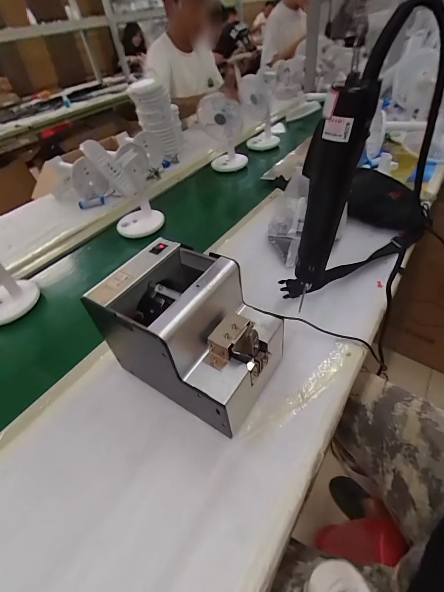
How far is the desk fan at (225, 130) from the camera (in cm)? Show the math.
Edge pixels: (216, 92), (230, 173)
Physical span ≈ 24.5 cm
Apparent span = √((230 − 216)² + (173 − 92)²) = 82 px
Focal length ≈ 300 px
Depth = focal length × physical span ÷ apparent span = 300 × 24.5 ÷ 82 = 89.6 cm
